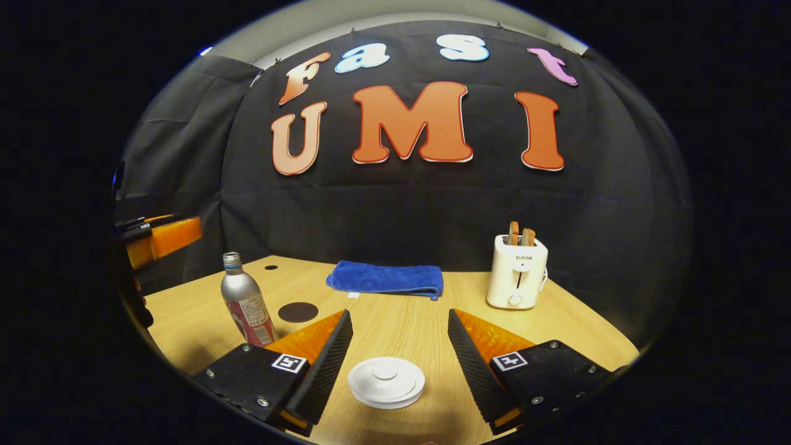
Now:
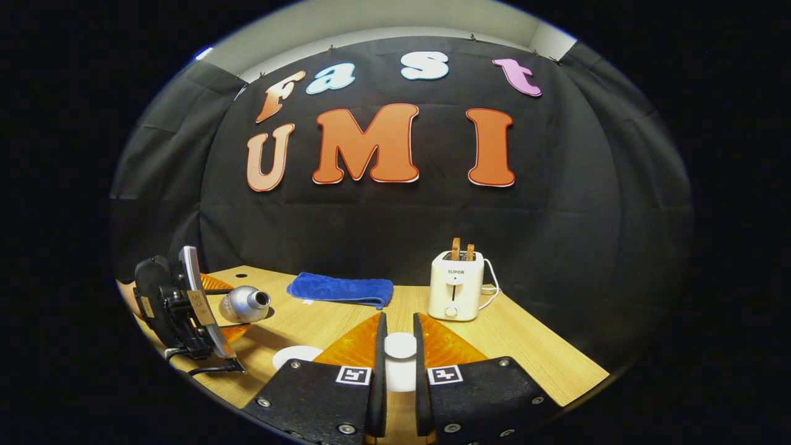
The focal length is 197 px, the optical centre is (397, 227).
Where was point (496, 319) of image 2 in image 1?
[552, 306]
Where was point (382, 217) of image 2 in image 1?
[433, 200]
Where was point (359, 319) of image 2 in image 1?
[416, 312]
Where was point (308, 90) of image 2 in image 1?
[336, 69]
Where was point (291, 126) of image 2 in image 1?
[323, 104]
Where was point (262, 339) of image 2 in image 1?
hidden
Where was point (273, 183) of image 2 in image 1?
[305, 165]
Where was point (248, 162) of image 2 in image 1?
[274, 145]
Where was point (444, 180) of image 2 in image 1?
[497, 161]
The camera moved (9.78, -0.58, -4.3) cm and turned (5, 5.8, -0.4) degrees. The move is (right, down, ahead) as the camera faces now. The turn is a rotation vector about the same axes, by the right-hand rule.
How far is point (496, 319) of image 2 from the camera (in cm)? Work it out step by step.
Same point in image 1: (552, 306)
Lens distortion: too large to triangulate
Depth by eye ≈ 39.4 cm
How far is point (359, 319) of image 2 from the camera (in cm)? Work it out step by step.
Same point in image 1: (416, 312)
Lens distortion: too large to triangulate
Depth by eye ≈ 44.6 cm
